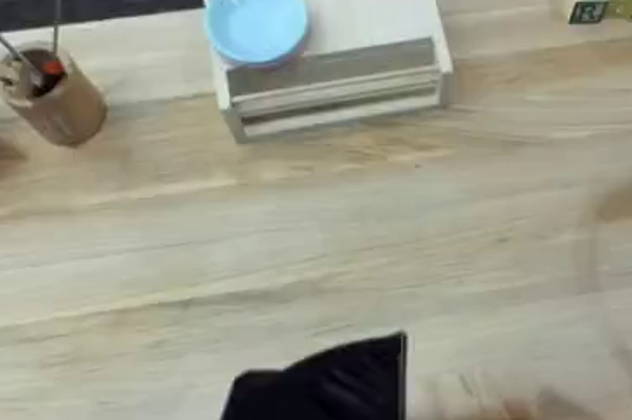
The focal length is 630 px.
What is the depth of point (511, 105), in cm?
54.9
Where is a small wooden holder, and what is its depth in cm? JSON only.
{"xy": [65, 113], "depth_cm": 49.8}
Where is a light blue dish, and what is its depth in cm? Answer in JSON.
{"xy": [254, 19], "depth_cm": 49.2}
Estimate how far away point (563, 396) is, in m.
0.481
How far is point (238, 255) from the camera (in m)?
0.508
